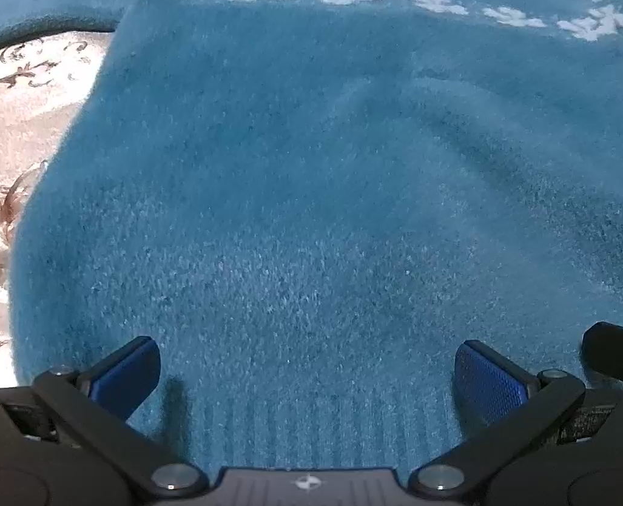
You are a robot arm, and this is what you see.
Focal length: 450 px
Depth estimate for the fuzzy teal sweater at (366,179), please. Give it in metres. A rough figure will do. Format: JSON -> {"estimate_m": 0.20}
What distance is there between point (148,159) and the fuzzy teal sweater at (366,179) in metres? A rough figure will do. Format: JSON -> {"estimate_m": 0.10}
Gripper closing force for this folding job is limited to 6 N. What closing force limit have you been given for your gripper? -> 6 N
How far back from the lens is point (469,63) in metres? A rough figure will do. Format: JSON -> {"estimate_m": 0.27}
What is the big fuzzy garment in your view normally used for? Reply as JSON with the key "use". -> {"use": "wearing on the upper body to keep warm"}
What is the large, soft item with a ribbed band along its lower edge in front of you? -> a fuzzy knitted sweater
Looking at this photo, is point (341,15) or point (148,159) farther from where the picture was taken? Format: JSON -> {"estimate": "point (341,15)"}
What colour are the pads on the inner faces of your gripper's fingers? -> The pads are dark blue.
